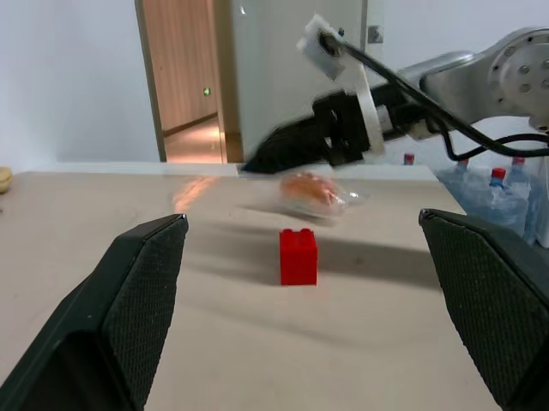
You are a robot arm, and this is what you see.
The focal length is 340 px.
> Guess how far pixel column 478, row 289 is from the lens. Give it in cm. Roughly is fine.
7
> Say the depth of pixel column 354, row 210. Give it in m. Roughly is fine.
0.45
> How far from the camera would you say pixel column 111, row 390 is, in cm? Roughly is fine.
6
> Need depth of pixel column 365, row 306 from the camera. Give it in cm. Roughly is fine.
26
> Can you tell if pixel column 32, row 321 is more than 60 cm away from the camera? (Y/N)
N
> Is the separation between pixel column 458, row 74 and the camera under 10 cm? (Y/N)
N
